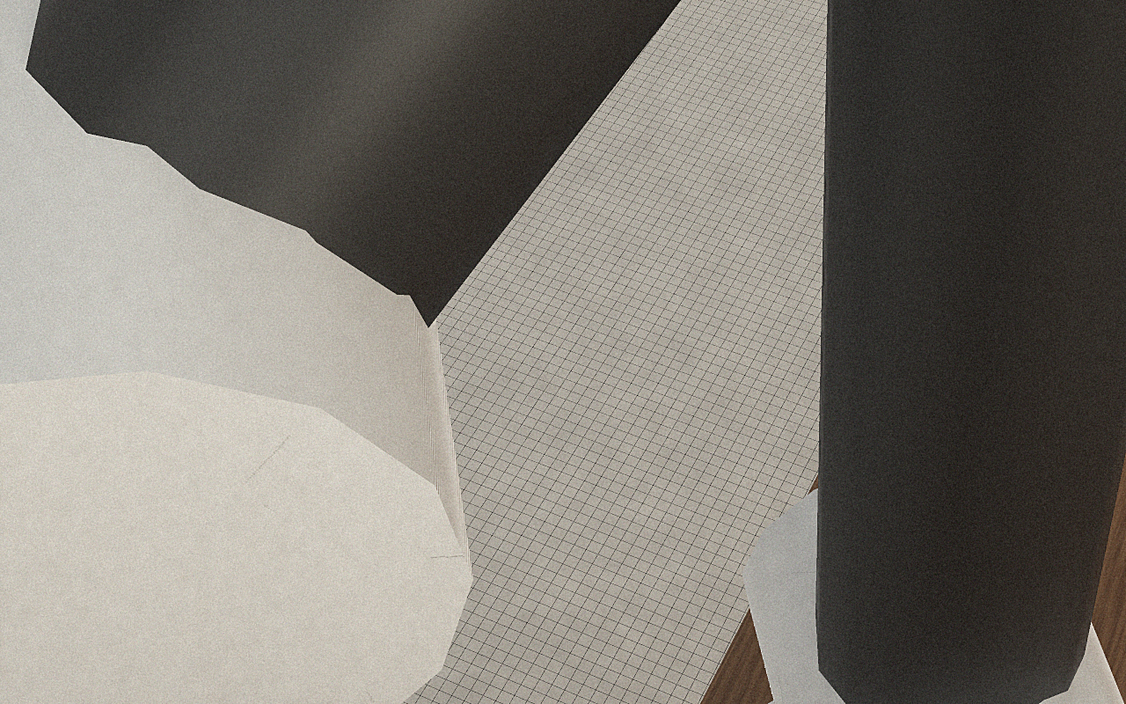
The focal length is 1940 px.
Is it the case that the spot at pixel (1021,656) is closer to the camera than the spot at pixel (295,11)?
no
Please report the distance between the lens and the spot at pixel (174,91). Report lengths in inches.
10.0 inches
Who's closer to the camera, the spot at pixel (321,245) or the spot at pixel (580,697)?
the spot at pixel (321,245)
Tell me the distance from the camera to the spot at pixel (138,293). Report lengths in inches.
9.3 inches
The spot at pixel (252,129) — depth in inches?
9.9 inches
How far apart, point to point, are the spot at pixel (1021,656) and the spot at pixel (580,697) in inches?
38.7 inches
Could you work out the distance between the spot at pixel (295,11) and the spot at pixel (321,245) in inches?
1.2 inches
